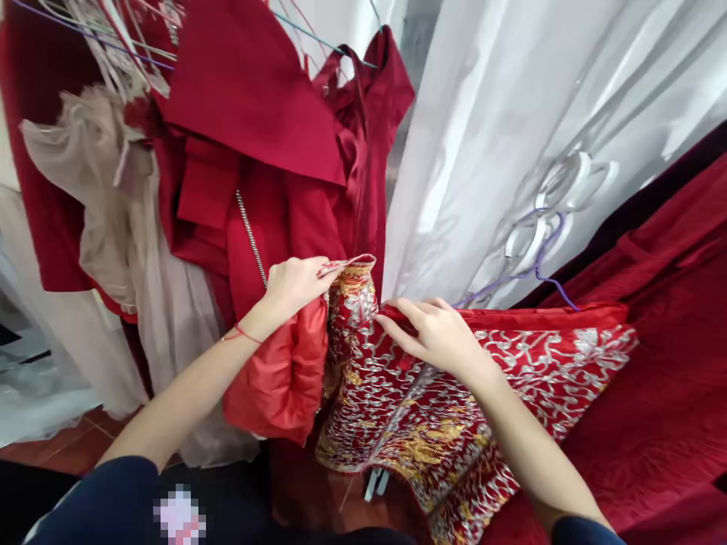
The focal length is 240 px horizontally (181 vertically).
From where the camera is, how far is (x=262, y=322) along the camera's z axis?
0.890ft

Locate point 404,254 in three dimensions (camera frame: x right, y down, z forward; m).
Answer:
(0.120, -0.072, 0.716)

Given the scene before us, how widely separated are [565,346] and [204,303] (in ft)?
2.105

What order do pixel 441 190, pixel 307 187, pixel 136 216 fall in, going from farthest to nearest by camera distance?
pixel 441 190 > pixel 136 216 > pixel 307 187

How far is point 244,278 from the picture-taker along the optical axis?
45.3cm

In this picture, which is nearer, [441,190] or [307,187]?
[307,187]

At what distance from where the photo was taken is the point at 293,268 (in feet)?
0.953

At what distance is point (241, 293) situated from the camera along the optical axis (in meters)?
0.470

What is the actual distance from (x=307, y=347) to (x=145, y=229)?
418 millimetres

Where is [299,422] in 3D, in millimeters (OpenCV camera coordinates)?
(-113, 348, 409)

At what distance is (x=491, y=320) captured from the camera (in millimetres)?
312

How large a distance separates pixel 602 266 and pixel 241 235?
642 millimetres

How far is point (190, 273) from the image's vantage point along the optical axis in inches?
18.14

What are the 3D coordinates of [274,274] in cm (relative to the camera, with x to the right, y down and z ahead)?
(-11.6, 0.3, 30.0)

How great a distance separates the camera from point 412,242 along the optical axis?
2.240 ft

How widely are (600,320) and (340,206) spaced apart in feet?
1.476

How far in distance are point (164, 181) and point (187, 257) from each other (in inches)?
7.68

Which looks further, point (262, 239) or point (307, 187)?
point (262, 239)

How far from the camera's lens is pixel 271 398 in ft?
1.221

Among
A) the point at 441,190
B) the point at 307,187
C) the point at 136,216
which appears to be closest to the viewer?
the point at 307,187

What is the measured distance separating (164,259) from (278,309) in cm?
34.1

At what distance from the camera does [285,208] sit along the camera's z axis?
15.28 inches

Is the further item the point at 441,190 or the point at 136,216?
the point at 441,190
